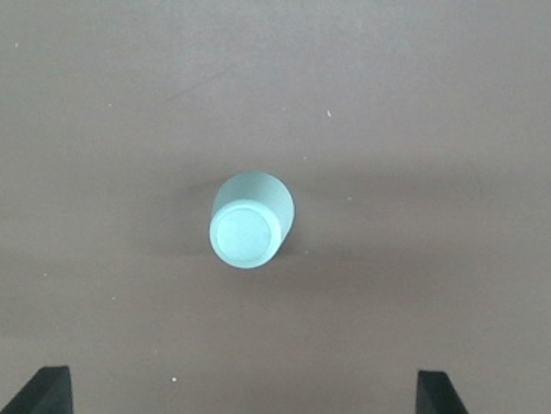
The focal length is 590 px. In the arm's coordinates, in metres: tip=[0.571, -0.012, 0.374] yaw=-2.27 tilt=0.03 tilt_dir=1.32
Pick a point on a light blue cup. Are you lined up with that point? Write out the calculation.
Light blue cup: at (252, 210)
Going straight down, the gripper lands at: (285, 183)
Gap right in the picture ≈ -0.023 m
Gap up in the picture ≈ -0.008 m
Picture right, in the arm's axes = (cos(yaw), sin(yaw)) = (cos(-2.27), sin(-2.27)) = (-0.644, -0.765)
Picture up, in the arm's axes = (-sin(yaw), cos(yaw)) = (0.765, -0.644)
Move = gap right · picture right + gap up · picture up = -0.023 · (-0.644, -0.765) + (-0.008) · (0.765, -0.644) = (0.009, 0.023) m
New position = tip + move = (0.571, -0.012) + (0.009, 0.023) = (0.580, 0.011) m
Length of the move = √(0.009² + 0.023²) = 0.025 m
Lined up (within 0.02 m)? 0.025 ≥ 0.02, so no
